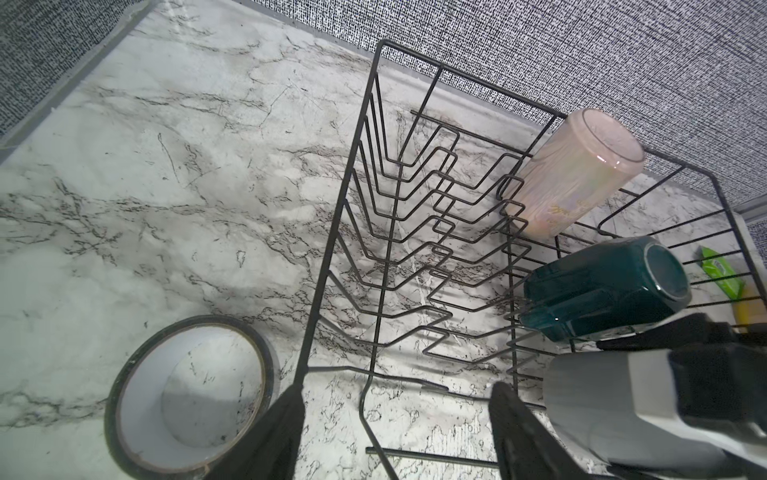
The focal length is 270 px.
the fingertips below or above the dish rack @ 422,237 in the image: Below
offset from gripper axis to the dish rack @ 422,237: Right: 3.6 cm / down: 4.9 cm
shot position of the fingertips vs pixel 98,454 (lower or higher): Higher
